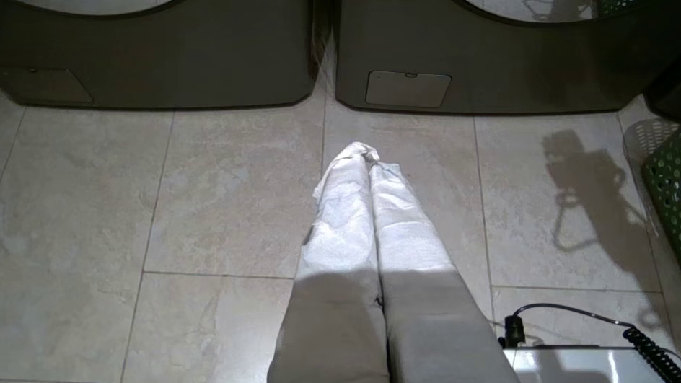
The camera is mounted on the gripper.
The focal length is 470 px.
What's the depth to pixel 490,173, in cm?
102.5cm
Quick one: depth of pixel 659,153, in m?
0.958m
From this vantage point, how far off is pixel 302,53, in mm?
933mm
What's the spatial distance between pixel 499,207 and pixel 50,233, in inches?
36.7in
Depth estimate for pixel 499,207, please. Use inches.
39.0in
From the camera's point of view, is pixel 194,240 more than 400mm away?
Yes
